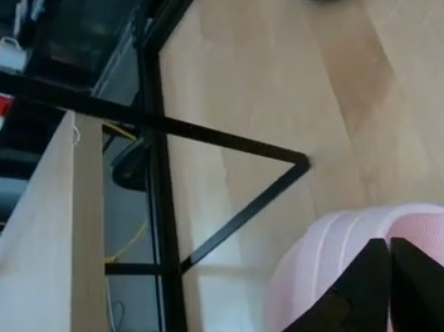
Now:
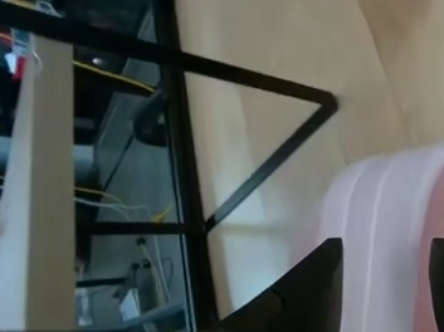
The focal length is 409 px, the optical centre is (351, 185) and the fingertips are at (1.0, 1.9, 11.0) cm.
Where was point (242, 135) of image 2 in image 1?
[221, 186]
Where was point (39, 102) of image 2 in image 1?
[77, 168]
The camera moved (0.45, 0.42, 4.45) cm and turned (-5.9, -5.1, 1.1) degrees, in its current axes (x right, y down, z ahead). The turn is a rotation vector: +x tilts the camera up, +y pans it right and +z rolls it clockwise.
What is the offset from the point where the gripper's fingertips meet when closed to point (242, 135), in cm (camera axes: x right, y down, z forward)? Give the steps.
Match in image 1: (221, 186)
Lens distortion: small
Without the rotation = (221, 186) rotated by (5.9, 5.1, -1.1) degrees = (259, 146)
Disparity in x = 259 − 242 = 17 px
Pixels from centre = 259 − 351 = -92 px
Depth = (focal length × move right − pixels from centre × move ahead) ÷ disparity = (409 × 0.45 − (-92) × 4.45) ÷ 17 = (184.05 − (-409.4)) ÷ 17 = 593.45 ÷ 17 = 34.9 cm
Right of the camera = (x − centre x) × depth ÷ focal length = (242 − 351) × 34.9 ÷ 409 = -9.3 cm
Down from the camera = (y − centre y) × depth ÷ focal length = (135 − 185) × 34.9 ÷ 409 = -4.3 cm
Offset = (right, down, depth) − fingertips = (-9.3, -4.3, 34.9) − (1.0, 1.9, 11.0) = (-10.3, -6.2, 23.9) cm
Would the fingertips close on that exact spot? no
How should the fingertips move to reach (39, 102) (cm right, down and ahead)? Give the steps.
Match in image 1: (77, 168)
Lens distortion: small
Without the rotation = (77, 168) rotated by (5.9, 5.1, -1.1) degrees = (124, 132)
Disparity in x = 124 − 39 = 85 px
Pixels from centre = 124 − 351 = -227 px
Depth = (focal length × move right − pixels from centre × move ahead) ÷ disparity = (409 × 0.45 − (-227) × 4.45) ÷ 85 = (184.05 − (-1010.15)) ÷ 85 = 1194.2 ÷ 85 = 14.0 cm
Right of the camera ≈ -10.9 cm
Down from the camera ≈ -2.9 cm
Offset = (right, down, depth) − fingertips = (-10.9, -2.9, 14.0) − (1.0, 1.9, 11.0) = (-11.9, -4.8, 3.0) cm
Would the fingertips close on that exact spot? no
